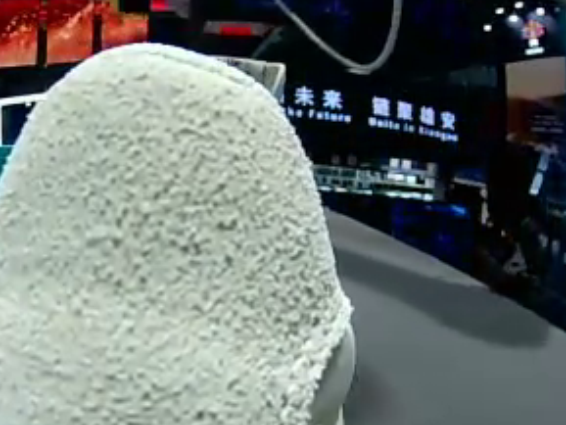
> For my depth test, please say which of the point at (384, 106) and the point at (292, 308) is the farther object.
the point at (384, 106)
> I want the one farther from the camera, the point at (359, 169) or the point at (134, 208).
the point at (359, 169)
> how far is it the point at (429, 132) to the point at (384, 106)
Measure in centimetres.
about 42cm
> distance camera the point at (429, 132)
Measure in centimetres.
about 282cm
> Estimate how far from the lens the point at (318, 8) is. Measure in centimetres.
about 254cm
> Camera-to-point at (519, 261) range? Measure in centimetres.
about 320cm
